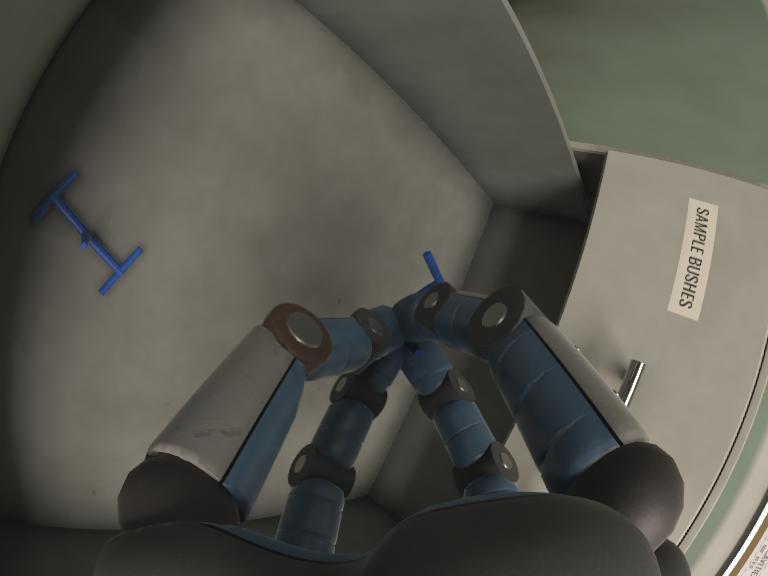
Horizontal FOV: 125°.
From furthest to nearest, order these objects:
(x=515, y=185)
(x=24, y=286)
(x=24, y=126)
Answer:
(x=515, y=185) → (x=24, y=286) → (x=24, y=126)

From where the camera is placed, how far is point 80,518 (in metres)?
0.174

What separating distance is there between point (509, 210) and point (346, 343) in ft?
1.355

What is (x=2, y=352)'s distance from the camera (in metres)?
0.126

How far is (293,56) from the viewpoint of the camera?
0.218 metres

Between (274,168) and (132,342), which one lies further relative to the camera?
(274,168)

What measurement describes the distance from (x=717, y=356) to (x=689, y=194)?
0.441 ft

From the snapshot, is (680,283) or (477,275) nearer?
(680,283)

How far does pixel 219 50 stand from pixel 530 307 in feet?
0.788

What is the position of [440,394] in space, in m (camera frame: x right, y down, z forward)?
(0.026, 0.048, 0.153)

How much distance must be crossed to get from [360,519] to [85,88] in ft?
1.739

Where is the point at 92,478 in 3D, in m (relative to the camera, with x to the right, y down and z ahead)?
(-0.235, 0.153, 0.184)

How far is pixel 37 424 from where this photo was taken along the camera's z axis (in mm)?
148

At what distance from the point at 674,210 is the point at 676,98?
36.21 inches

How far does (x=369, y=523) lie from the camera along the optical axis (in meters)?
0.401

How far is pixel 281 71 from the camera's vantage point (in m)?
0.217

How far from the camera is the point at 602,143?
81.5cm

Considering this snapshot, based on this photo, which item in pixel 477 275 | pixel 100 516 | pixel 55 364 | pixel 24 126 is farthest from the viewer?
pixel 477 275

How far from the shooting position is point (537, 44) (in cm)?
102.7

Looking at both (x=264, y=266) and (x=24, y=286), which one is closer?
(x=24, y=286)

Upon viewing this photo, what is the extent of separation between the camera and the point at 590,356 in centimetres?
23.9

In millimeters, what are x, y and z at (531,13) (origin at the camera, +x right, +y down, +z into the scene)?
(624, -1162, 1076)

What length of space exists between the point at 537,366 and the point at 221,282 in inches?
8.94
